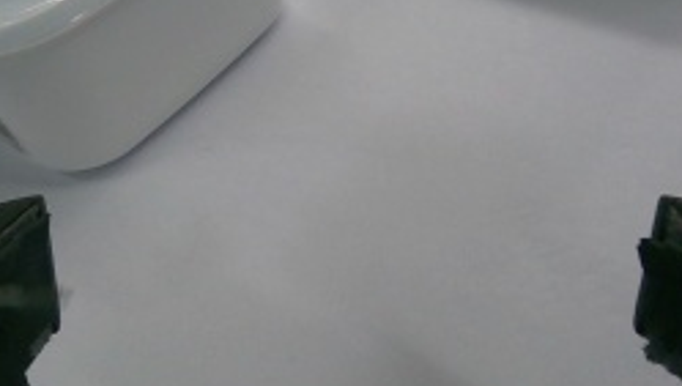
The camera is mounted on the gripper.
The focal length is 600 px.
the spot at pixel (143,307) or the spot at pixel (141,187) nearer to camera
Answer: The spot at pixel (143,307)
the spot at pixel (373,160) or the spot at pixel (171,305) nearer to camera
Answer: The spot at pixel (171,305)
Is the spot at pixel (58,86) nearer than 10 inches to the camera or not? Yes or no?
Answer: Yes
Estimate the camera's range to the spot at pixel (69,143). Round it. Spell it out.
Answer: Seven inches
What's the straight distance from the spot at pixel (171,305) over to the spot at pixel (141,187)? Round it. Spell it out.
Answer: Two inches
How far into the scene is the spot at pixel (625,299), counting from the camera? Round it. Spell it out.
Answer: Six inches
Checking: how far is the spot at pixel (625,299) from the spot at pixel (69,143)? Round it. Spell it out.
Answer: Six inches
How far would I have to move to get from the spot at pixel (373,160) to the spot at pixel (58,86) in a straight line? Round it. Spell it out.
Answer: Four inches
